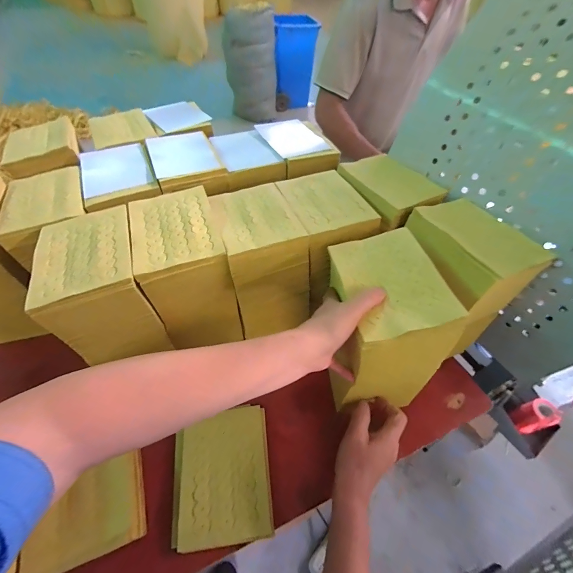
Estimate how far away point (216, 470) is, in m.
0.401
